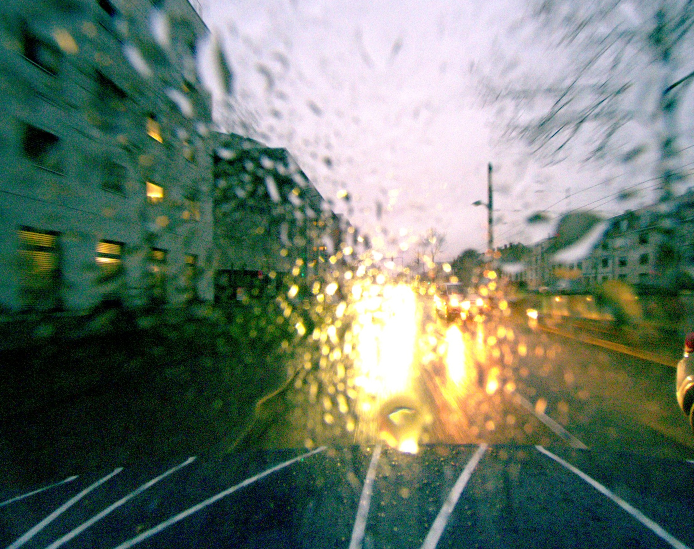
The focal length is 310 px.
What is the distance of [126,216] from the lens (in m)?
15.6

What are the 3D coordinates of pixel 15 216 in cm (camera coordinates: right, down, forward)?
(-1053, -182, 1141)

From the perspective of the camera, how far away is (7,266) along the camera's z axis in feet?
36.5

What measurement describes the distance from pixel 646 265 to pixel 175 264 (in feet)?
193

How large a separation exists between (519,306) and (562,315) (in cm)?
931

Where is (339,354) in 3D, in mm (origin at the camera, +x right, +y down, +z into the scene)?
(-108, 1962, 7612)

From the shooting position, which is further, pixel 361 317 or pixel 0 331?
pixel 361 317

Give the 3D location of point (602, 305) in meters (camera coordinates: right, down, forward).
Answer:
(6.64, 0.79, 7.32)

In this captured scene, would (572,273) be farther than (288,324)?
Yes

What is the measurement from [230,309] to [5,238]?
9188mm

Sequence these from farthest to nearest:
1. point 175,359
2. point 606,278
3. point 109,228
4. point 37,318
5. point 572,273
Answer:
point 572,273, point 606,278, point 109,228, point 37,318, point 175,359

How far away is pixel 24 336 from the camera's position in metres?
9.27

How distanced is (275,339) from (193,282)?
1393 cm

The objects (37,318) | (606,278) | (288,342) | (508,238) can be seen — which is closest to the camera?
(288,342)

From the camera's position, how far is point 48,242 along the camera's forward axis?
12714mm

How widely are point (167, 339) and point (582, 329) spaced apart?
11.0m

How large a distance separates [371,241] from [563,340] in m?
38.4

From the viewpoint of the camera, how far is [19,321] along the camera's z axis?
11.4m

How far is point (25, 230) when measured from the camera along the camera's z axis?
1173cm

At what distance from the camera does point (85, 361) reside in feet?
20.6

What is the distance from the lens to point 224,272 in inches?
1829

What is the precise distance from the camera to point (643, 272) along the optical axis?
42.3 meters

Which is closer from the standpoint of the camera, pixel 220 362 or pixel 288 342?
pixel 220 362
